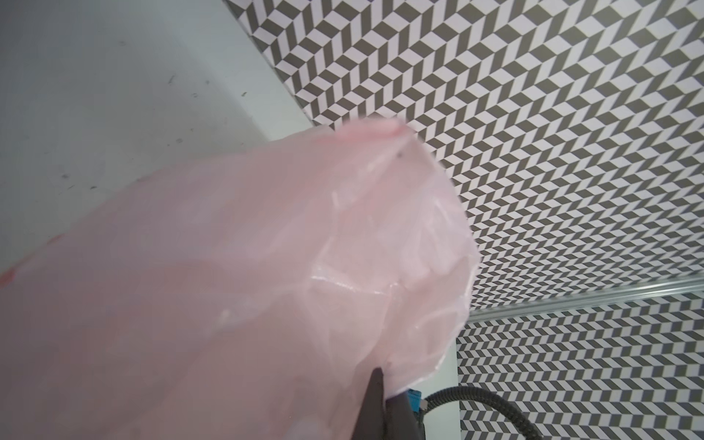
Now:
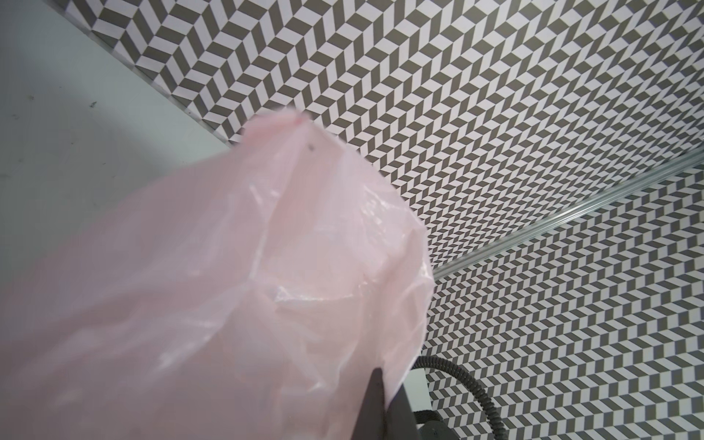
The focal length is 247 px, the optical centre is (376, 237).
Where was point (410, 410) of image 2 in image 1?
on the gripper
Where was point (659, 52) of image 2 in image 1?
out of view
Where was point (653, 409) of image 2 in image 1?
out of view
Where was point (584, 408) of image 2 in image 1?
out of view
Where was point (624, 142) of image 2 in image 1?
out of view
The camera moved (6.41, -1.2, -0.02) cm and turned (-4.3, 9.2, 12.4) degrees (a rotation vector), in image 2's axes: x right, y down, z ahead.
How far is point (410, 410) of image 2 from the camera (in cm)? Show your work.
Same point in image 1: it moves with the camera, so can't triangulate
Estimated depth ≈ 7.1 cm
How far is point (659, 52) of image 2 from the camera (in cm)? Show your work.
Same point in image 1: out of view, so can't triangulate
Estimated depth ≈ 46.0 cm
